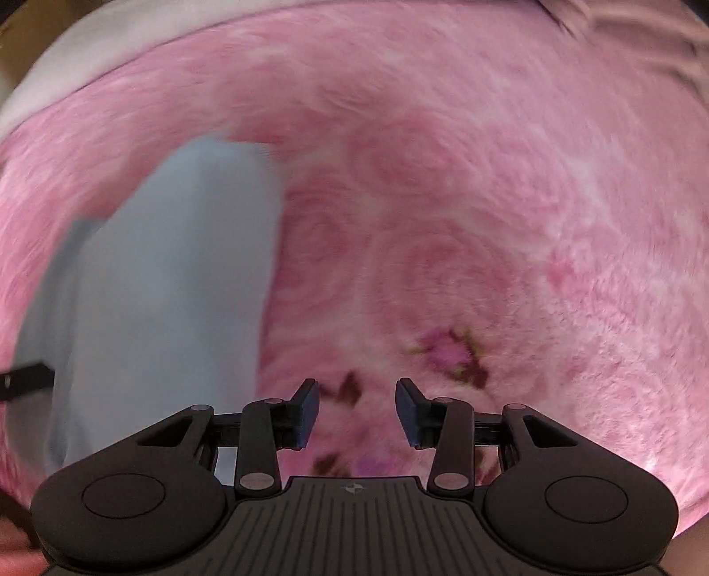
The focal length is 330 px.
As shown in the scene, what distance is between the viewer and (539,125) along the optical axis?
26.8 centimetres

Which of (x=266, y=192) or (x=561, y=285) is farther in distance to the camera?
(x=266, y=192)

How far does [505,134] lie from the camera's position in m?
0.263

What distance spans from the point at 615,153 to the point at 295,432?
405 mm

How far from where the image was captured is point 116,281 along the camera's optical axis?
0.222m

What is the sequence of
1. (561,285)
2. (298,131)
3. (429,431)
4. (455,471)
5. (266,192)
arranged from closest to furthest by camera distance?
(455,471) < (429,431) < (561,285) < (266,192) < (298,131)

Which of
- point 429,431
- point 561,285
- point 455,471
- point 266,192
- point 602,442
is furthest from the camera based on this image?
point 266,192

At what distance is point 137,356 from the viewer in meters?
0.196

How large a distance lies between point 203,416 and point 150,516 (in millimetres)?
42

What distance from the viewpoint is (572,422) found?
0.160 meters

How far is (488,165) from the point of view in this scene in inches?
9.79

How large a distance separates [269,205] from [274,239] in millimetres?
33

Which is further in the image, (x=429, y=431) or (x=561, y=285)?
(x=561, y=285)

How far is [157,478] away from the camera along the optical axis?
0.169ft

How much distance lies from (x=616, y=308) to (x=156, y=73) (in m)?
0.693

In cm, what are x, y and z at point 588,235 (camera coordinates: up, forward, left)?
(5.8, 21.6, -19.4)

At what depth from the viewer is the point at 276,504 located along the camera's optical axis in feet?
0.168

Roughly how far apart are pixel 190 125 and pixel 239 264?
0.779 ft

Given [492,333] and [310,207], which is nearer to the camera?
[492,333]

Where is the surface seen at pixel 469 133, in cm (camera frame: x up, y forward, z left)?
(16.2, 26.6, -11.0)

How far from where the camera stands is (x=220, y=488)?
2.07 inches

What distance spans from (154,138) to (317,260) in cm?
30.1

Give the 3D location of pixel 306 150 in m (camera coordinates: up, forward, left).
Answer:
(0.136, 0.265, 0.039)
